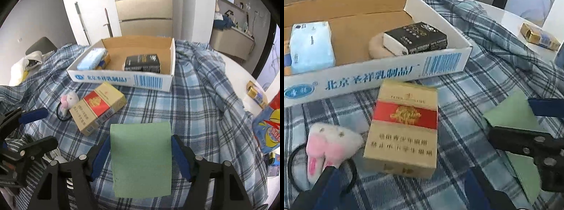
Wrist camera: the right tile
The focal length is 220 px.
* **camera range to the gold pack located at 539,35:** 15.2 inches
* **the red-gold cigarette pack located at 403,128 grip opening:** 2.2 inches
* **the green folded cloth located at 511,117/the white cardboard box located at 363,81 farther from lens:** the white cardboard box
